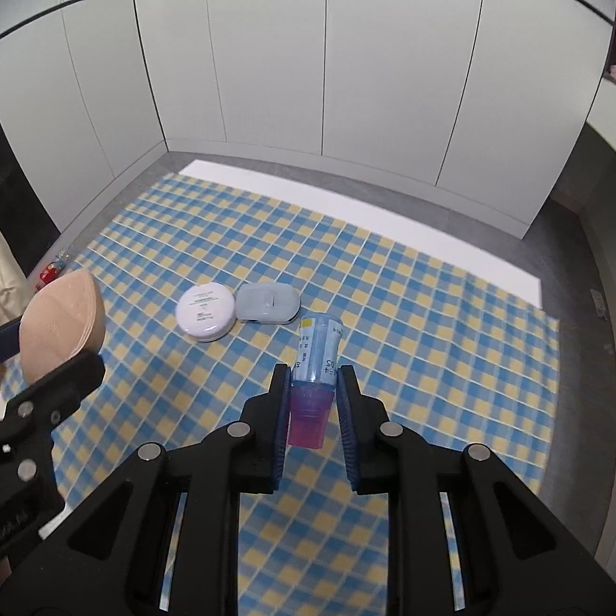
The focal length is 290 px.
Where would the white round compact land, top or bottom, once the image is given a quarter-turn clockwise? Top
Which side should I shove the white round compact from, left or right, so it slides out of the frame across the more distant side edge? Left
